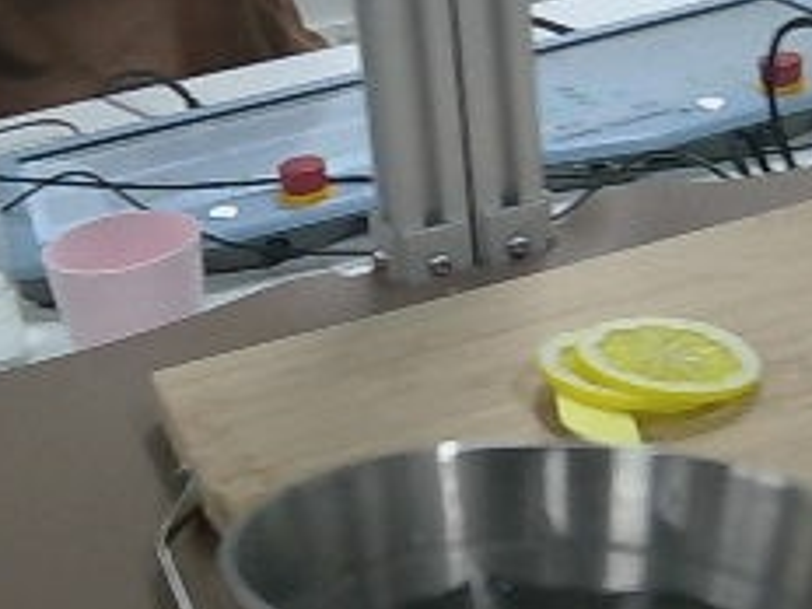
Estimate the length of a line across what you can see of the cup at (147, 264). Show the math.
Physical size ≈ 7.4 cm
Edge pixels: (53, 296), (202, 246)
Size in pixels = √((202 − 53)² + (296 − 246)²) = 157 px
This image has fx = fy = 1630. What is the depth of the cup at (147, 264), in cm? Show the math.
Distance from the camera = focal length × physical size / size in pixels = 1630 × 7.4 / 157 = 76.8 cm
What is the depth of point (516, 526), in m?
0.215
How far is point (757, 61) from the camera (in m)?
1.018
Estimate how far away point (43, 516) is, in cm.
51.5
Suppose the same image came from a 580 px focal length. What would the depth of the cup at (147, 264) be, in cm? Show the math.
Distance from the camera = focal length × physical size / size in pixels = 580 × 7.4 / 157 = 27.3 cm
